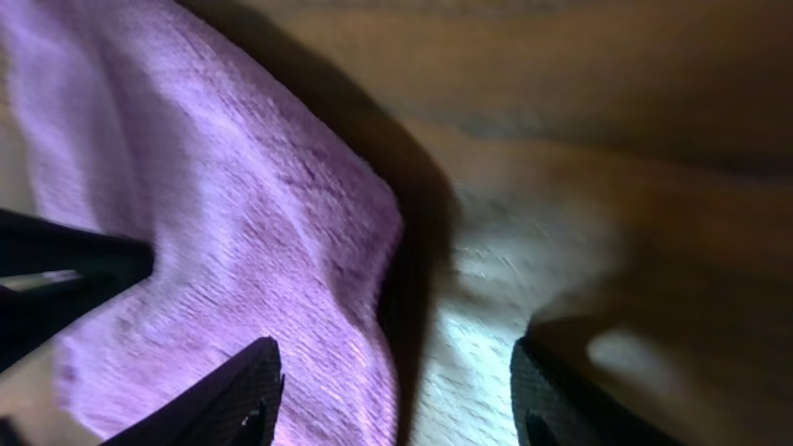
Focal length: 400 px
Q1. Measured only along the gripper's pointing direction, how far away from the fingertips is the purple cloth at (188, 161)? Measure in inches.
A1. 3.0 inches

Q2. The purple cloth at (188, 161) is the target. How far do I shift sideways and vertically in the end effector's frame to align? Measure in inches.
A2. 3.1 inches to the left / 1.1 inches up

